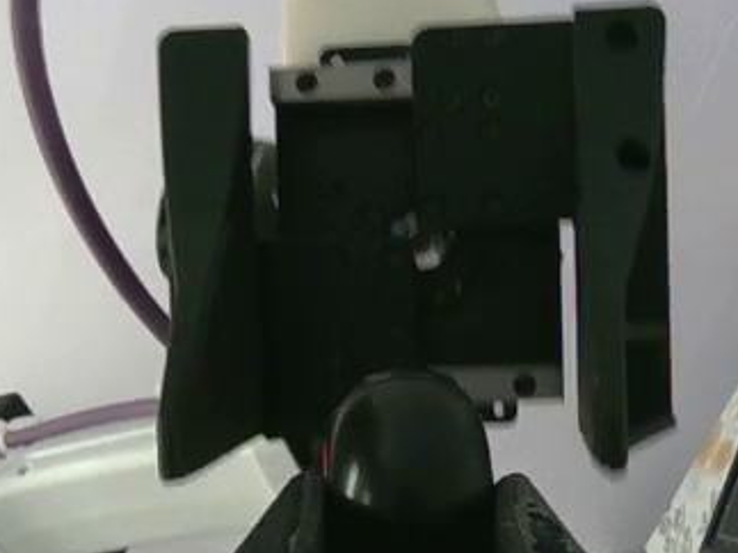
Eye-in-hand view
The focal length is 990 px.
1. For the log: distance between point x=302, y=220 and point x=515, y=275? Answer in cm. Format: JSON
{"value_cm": 5.7}
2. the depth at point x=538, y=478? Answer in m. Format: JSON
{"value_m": 0.802}
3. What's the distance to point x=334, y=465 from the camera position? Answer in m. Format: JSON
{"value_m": 0.135}
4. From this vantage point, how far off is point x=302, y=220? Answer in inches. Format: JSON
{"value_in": 10.3}
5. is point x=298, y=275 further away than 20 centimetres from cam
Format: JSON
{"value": true}
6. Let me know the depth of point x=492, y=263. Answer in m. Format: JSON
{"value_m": 0.254}
